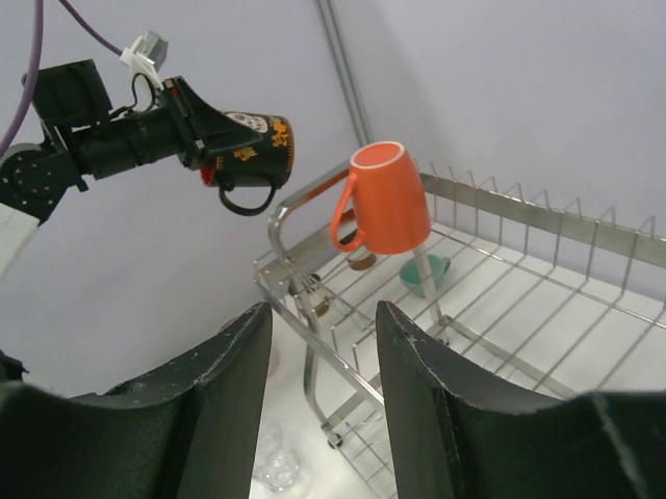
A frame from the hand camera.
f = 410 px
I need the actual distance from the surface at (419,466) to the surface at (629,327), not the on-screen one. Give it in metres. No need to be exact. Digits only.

0.74

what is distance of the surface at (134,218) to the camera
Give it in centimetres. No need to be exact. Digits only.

79

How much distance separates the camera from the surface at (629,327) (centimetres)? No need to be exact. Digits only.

65

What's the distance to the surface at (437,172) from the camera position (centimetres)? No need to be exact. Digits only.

92

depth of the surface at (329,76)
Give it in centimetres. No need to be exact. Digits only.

94

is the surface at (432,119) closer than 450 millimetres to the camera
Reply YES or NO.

NO.

